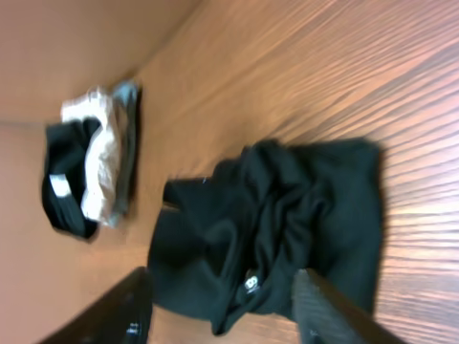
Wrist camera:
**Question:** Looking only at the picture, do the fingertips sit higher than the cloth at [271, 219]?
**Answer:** No.

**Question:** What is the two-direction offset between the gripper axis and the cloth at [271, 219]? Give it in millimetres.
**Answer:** Right: 41 mm, then down: 81 mm.

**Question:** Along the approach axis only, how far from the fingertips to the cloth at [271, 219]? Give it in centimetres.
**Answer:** 16.0 cm.

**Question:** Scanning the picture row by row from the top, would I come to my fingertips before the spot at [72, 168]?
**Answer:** No.

